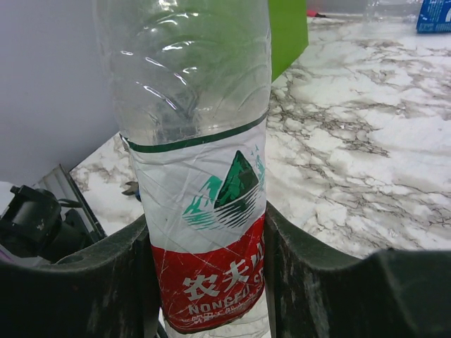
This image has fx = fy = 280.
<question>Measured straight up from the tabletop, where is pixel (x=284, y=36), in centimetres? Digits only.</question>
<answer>7.1</answer>
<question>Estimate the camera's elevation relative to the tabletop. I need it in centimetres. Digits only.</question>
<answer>34.5</answer>
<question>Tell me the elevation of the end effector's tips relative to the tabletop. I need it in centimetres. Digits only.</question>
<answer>22.8</answer>
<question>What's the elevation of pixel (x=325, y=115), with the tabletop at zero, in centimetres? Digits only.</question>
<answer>0.0</answer>
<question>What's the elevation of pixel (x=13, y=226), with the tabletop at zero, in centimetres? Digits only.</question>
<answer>13.5</answer>
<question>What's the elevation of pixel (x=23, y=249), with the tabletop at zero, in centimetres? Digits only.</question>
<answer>9.6</answer>
